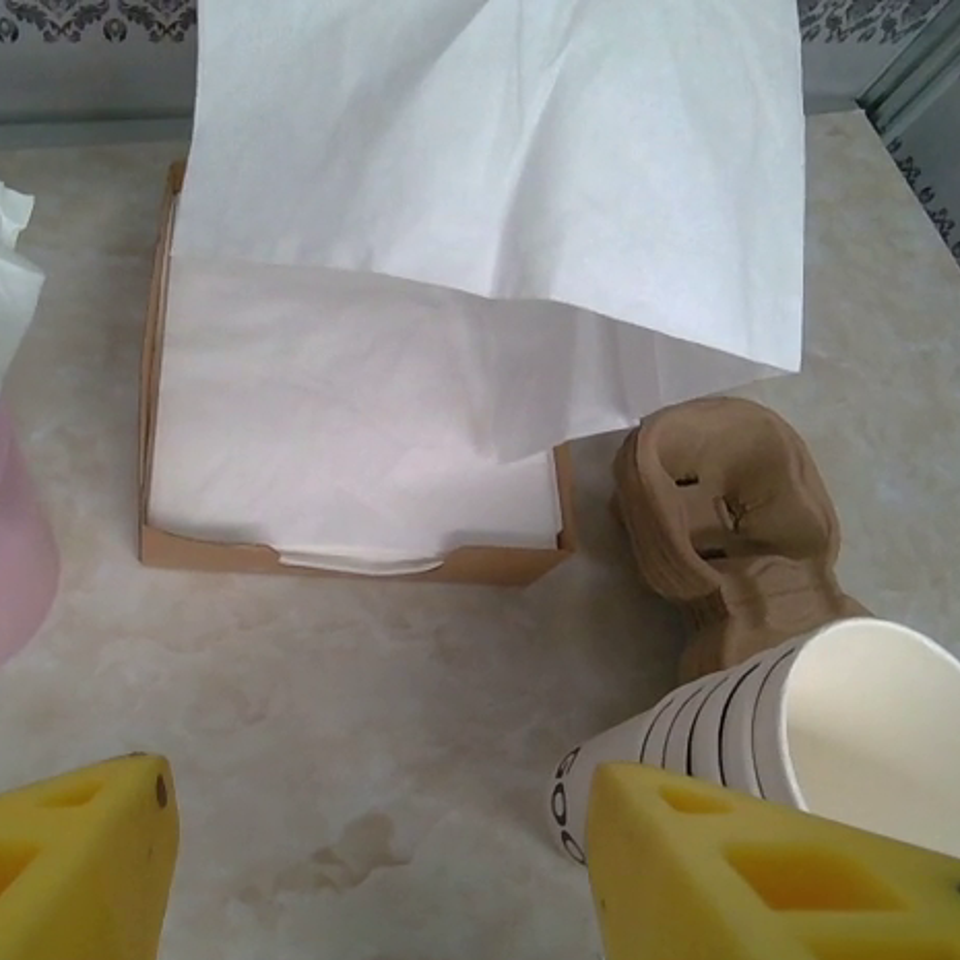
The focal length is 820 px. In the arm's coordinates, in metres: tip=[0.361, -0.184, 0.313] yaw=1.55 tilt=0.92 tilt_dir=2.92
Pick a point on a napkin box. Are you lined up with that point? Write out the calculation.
Napkin box: at (349, 444)
Spot straight below the gripper: (203, 860)
Gap right in the picture: about 0.049 m
Gap up in the picture: about 0.187 m
Picture right, in the arm's axes = (cos(yaw), sin(yaw)) = (cos(1.55), sin(1.55)) = (0.021, 1.000)
Picture up, in the arm's axes = (-sin(yaw), cos(yaw)) = (-1.000, 0.021)
Move = gap right * picture right + gap up * picture up = 0.049 * (0.021, 1.000) + 0.187 * (-1.000, 0.021) = (-0.186, 0.053) m
Target = tip + move = (0.361, -0.184) + (-0.186, 0.053) = (0.175, -0.131) m
Distance to move = sqrt((-0.186)^2 + 0.053^2) = 0.193 m
Lined up (within 0.02 m)? 0.193 >= 0.02, so no
